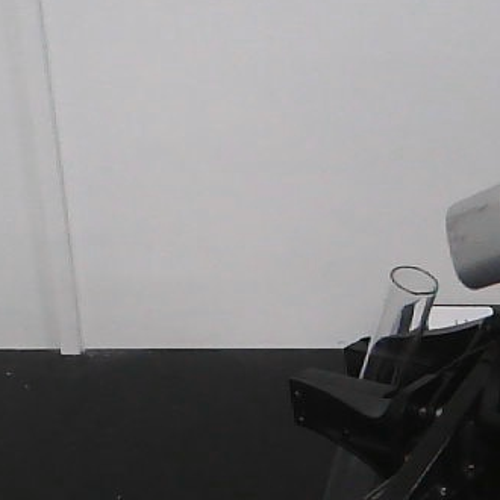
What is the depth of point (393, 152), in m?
0.893
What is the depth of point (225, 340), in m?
1.004
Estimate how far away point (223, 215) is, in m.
0.931
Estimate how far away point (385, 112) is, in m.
0.873
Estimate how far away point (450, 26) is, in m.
0.835
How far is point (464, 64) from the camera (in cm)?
85.3
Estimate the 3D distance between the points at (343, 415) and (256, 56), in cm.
64.7
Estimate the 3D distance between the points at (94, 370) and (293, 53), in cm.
46.6
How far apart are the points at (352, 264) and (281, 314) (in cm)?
11.6
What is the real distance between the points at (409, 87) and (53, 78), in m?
0.409
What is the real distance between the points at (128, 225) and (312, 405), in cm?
68.4
